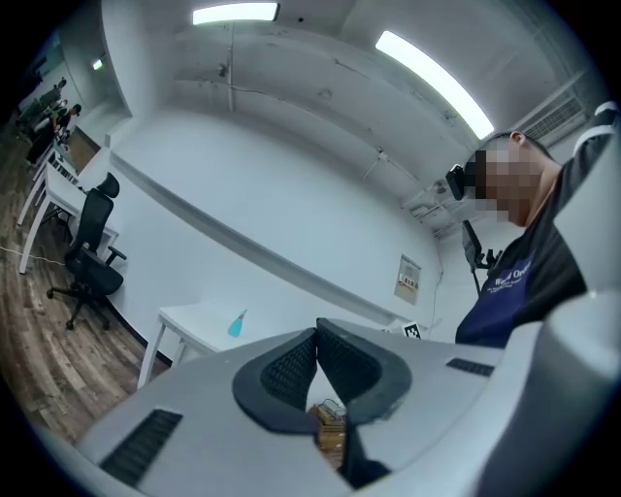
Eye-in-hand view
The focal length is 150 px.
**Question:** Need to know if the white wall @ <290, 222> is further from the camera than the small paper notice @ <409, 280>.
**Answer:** No

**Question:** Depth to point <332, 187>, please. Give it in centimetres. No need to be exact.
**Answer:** 166 centimetres

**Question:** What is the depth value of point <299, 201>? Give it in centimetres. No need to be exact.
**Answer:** 146 centimetres

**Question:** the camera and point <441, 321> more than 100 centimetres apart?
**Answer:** Yes

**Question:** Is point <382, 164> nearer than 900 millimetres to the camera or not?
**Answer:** No

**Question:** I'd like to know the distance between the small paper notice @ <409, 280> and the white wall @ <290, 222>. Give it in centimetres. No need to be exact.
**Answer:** 162 centimetres

